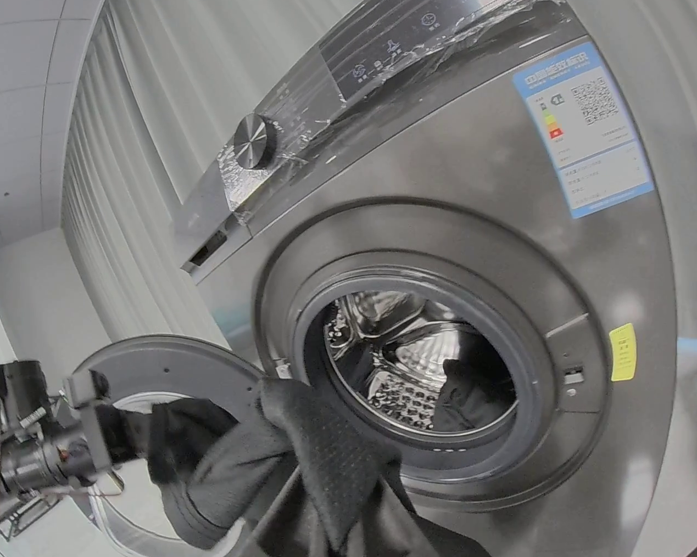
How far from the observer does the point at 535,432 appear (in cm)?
24.5

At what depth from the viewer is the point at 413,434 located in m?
0.43

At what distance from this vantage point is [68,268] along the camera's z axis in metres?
2.85

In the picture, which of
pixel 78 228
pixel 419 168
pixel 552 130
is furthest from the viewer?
pixel 78 228

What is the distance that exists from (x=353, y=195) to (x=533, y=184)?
0.15m

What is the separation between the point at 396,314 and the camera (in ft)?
2.09

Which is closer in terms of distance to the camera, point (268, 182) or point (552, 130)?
point (552, 130)

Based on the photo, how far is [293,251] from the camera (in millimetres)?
331

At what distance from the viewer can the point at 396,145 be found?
0.724ft

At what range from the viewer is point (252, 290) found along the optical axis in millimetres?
385

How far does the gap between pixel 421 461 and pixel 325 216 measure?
0.37 m

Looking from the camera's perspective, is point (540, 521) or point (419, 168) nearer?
point (419, 168)

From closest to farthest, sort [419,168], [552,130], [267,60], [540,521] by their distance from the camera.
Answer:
[552,130]
[419,168]
[540,521]
[267,60]

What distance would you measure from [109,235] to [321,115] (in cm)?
249.9

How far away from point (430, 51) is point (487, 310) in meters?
0.21

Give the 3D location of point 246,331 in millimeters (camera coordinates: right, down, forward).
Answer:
(-161, 84, 432)

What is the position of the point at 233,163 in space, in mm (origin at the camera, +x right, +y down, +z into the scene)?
(-135, -140, 314)

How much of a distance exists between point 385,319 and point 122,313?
110.79 inches

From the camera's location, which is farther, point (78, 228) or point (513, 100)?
point (78, 228)

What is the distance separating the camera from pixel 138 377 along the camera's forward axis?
0.34m

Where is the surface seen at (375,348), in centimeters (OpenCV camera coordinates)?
(6.9, 17.6, 70.6)

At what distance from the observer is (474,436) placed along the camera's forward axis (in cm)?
36.4

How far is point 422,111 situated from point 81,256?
4.15 metres
